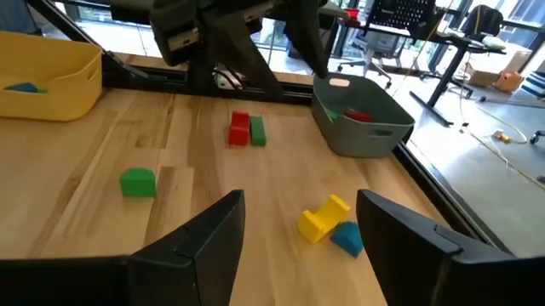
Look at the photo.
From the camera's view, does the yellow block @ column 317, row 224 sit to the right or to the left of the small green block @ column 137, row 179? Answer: Right.
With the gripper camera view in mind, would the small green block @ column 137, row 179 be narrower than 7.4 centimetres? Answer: Yes.
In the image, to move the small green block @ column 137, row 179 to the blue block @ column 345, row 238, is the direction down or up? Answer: Down.
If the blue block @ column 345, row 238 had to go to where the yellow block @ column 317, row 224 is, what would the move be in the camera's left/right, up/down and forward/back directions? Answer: Left by 3.4 centimetres, up by 1.8 centimetres and back by 0.9 centimetres.
